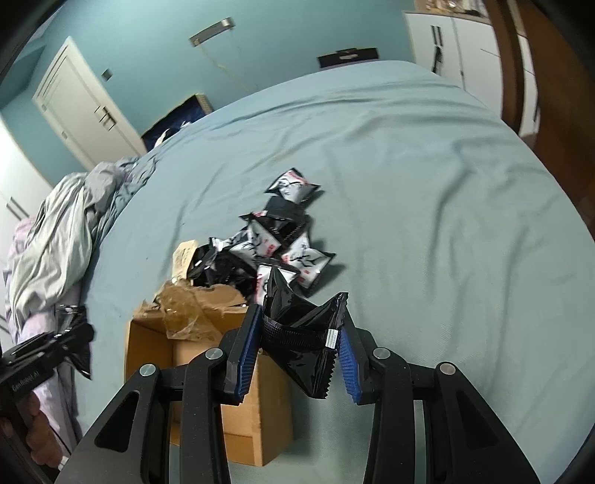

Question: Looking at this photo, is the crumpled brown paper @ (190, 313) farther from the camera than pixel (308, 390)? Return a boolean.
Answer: True

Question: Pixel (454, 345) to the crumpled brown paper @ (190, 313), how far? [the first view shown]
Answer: 246 millimetres

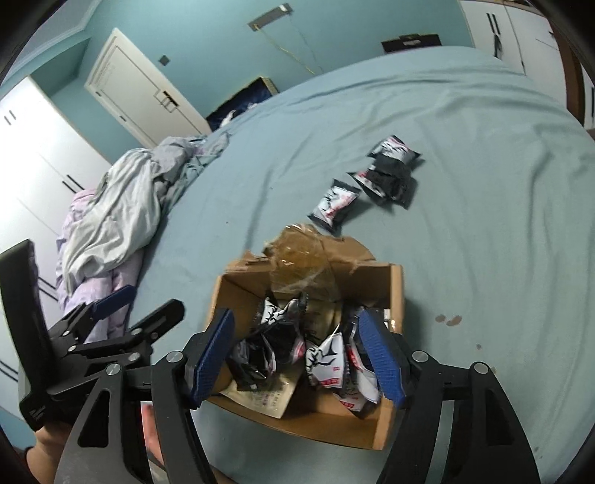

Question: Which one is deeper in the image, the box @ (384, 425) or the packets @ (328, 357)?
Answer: The packets

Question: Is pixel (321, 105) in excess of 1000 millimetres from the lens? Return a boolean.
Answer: False

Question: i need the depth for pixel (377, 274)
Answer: 166 millimetres

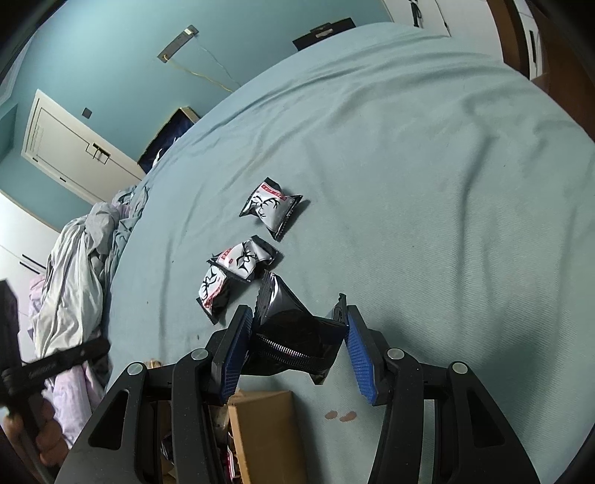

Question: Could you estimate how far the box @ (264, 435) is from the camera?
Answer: 126 millimetres

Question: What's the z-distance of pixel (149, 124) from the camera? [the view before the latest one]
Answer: 1782 millimetres

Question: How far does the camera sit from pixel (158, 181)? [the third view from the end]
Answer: 572 millimetres

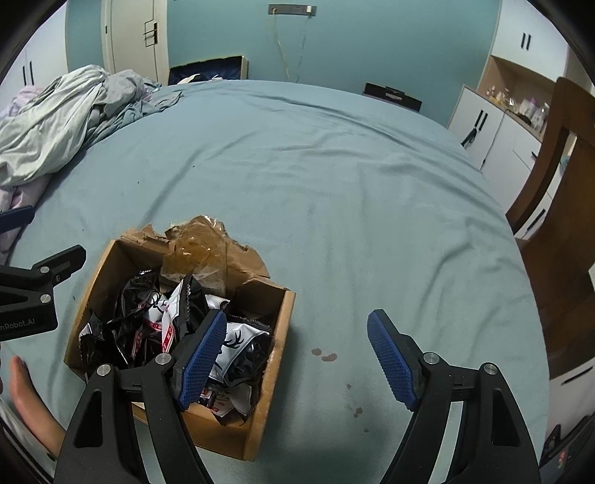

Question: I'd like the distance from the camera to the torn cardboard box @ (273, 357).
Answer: 136 millimetres

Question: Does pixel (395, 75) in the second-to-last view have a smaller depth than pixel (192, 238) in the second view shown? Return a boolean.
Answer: True

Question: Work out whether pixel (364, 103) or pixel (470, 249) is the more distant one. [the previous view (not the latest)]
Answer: Pixel (364, 103)

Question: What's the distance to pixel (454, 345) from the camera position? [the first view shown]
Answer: 163 millimetres

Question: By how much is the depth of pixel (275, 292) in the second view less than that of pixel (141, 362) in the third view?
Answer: 94 millimetres

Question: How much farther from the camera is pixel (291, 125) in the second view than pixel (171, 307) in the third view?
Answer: 214 millimetres

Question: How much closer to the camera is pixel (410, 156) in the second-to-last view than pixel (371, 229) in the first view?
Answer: 59 millimetres

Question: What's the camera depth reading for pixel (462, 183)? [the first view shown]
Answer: 240 millimetres

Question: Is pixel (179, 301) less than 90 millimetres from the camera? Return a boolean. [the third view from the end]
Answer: False

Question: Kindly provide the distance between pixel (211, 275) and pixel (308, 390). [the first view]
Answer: 182 millimetres

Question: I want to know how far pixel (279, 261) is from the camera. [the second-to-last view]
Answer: 237 millimetres

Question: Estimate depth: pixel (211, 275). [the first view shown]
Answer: 247 millimetres

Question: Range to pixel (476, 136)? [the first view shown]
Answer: 271 millimetres

